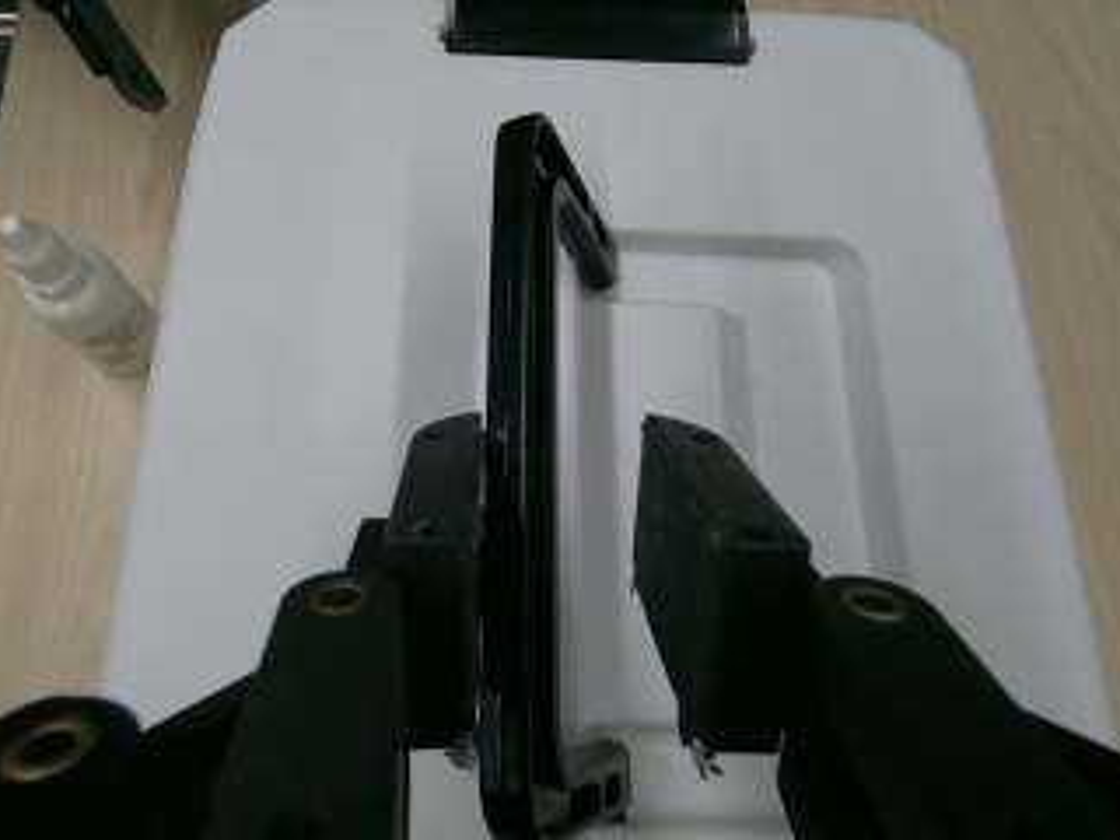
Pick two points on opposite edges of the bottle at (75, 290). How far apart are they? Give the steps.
Physical size ≈ 2.9 cm
Edge pixels: (47, 324), (103, 257)
Apparent size = √((103 - 47)² + (324 - 257)²) = 87 px
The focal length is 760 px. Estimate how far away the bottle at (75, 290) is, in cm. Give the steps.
Distance from the camera = focal length · physical size / apparent size = 760 · 2.9 / 87 = 25.3 cm
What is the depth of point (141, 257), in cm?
31.3
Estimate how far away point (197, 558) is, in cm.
13.3
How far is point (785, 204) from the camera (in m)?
0.17
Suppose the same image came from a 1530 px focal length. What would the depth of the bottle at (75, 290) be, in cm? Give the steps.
Distance from the camera = focal length · physical size / apparent size = 1530 · 2.9 / 87 = 51.0 cm
